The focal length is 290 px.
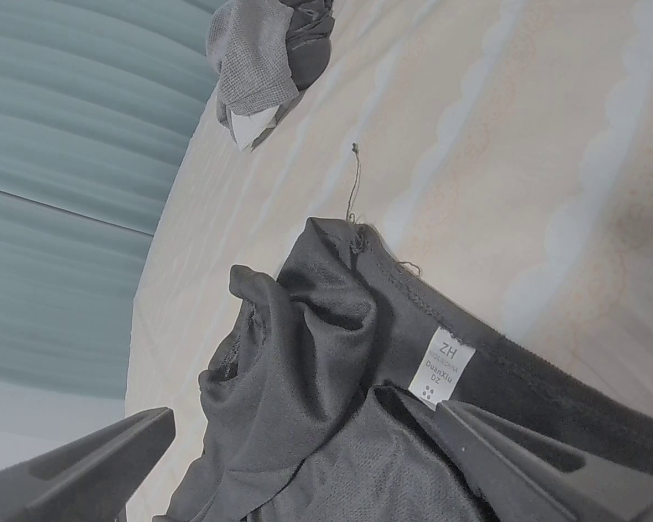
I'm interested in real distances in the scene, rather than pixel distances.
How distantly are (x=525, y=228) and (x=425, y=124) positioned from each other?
84 mm

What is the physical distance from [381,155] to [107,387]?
2666 mm

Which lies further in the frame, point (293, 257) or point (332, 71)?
point (332, 71)

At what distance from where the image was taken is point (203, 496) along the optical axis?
0.666ft

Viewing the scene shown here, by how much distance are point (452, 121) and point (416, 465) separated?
159 millimetres

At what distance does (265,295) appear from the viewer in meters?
0.16

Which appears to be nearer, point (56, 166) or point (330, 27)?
point (330, 27)

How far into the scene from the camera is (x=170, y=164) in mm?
1316

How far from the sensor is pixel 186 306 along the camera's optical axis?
1.385ft

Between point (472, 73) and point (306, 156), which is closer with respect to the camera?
point (472, 73)

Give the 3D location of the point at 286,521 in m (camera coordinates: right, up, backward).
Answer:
(-0.020, -0.154, -0.132)

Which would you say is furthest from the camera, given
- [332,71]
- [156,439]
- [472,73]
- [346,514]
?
[332,71]

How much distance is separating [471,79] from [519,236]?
9.1cm

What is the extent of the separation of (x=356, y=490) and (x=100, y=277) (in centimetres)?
187.9

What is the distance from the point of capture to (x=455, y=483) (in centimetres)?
8.4

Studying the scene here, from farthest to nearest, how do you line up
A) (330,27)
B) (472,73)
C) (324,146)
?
(330,27), (324,146), (472,73)

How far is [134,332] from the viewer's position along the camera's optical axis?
0.98 m

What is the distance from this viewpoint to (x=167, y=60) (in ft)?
3.48

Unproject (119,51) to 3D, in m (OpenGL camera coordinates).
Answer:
(-0.919, 0.976, -0.927)

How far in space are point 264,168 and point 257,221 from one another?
0.07m

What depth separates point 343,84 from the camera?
8.78 inches

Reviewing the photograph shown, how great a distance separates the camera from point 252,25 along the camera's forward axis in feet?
0.82

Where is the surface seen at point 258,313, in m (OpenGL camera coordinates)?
(-0.047, -0.037, -0.193)
